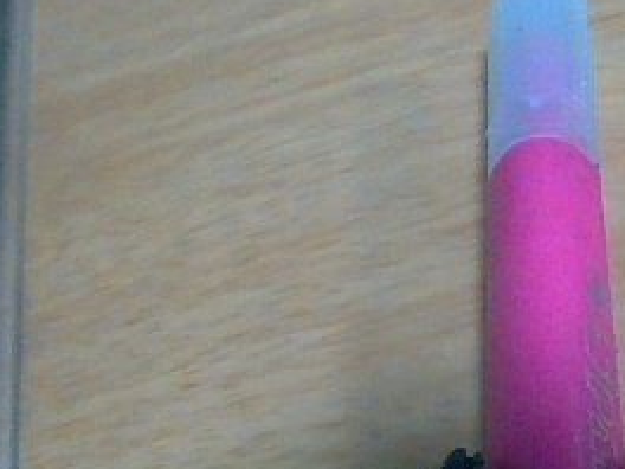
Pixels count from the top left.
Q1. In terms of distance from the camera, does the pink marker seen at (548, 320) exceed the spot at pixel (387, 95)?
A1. no

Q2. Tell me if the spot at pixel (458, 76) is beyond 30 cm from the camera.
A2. no

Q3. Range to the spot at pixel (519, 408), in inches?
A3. about 3.8 in

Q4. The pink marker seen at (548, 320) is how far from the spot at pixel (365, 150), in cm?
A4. about 5.9 cm

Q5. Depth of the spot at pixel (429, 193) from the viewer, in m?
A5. about 0.145 m

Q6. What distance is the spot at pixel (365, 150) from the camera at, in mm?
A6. about 155 mm

